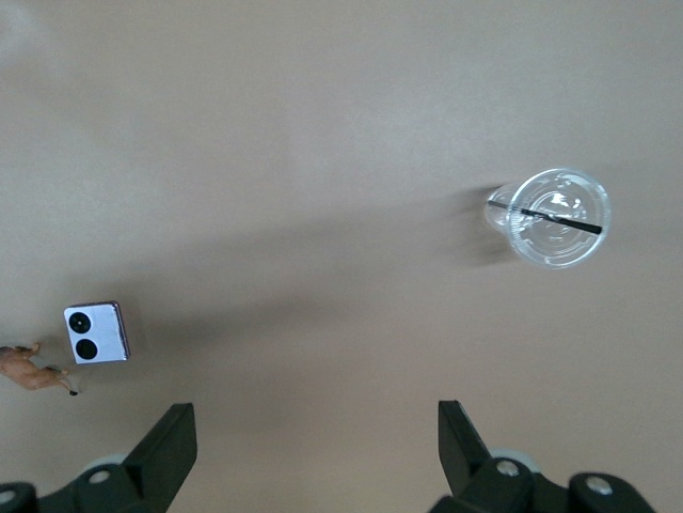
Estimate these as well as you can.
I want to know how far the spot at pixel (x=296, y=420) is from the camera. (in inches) About 23.9 in from the camera.
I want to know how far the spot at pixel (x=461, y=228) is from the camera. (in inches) About 21.4 in from the camera.
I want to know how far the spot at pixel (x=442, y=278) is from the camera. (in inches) About 21.9 in from the camera.
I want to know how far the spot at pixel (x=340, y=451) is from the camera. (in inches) About 24.2 in from the camera.
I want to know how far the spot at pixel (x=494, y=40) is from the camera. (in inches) About 19.5 in from the camera.
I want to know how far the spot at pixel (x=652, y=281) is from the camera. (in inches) About 21.4 in from the camera.
